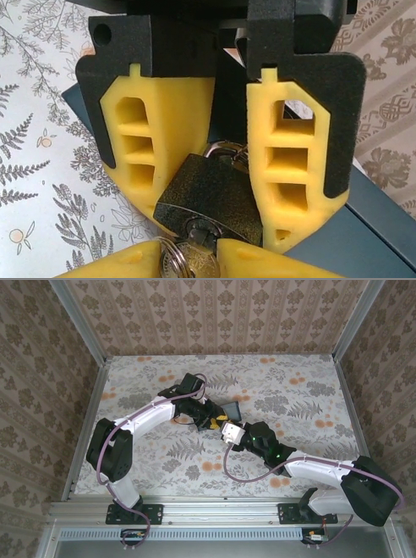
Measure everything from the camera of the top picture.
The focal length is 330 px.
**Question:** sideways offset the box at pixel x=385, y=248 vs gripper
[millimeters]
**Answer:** Right: 71 millimeters

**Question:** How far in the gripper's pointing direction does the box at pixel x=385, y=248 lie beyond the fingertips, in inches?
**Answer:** 0.7 inches

